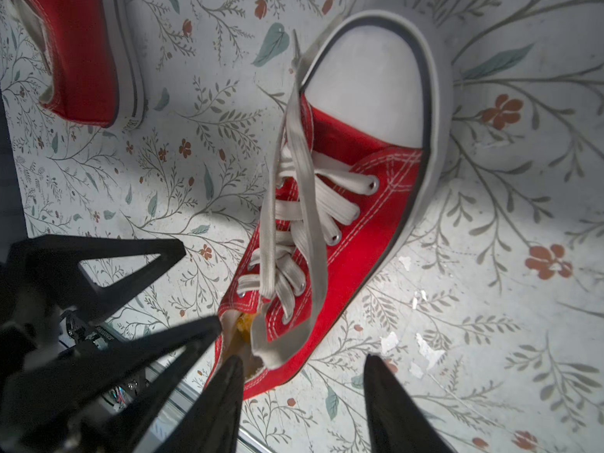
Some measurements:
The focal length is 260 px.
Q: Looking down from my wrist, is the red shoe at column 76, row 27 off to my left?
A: Yes
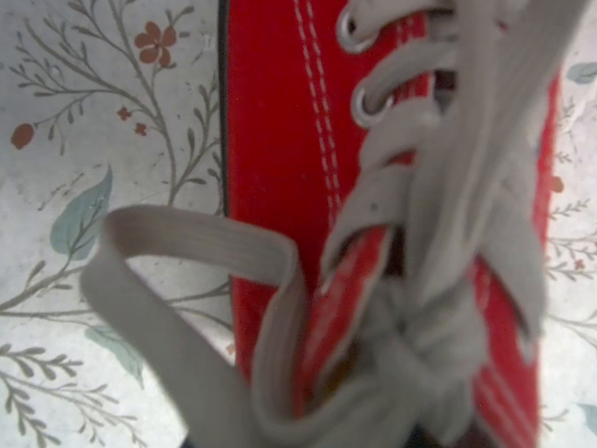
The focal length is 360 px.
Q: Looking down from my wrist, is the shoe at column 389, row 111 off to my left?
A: No
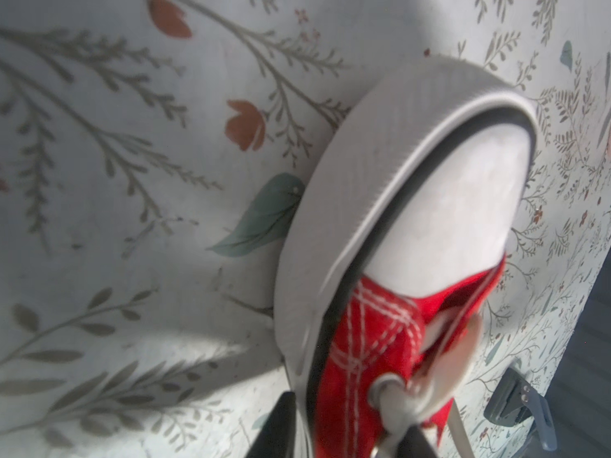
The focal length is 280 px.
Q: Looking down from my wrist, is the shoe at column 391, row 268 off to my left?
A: No
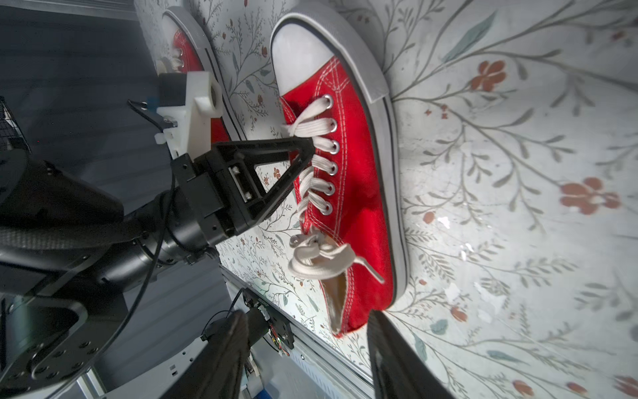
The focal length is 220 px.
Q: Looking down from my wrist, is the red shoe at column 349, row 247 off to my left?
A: No
